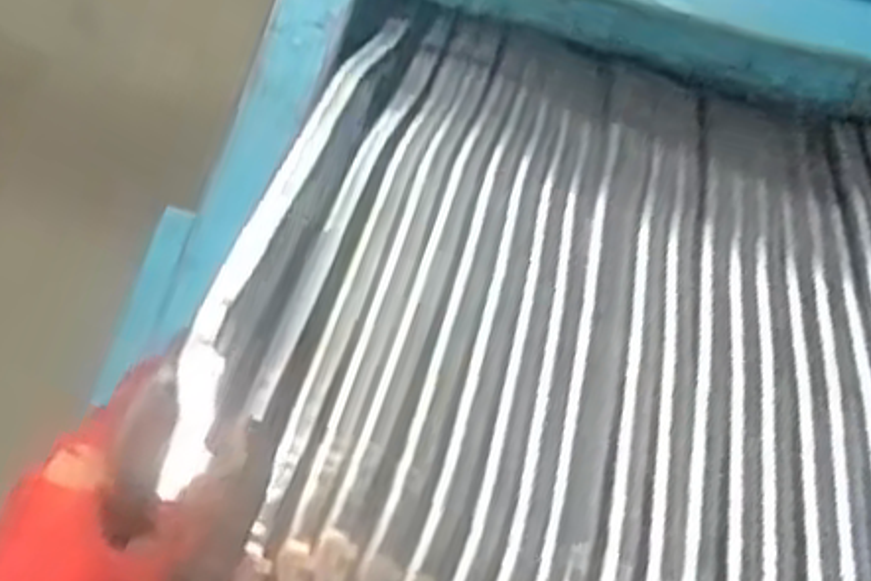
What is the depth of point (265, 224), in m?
0.534
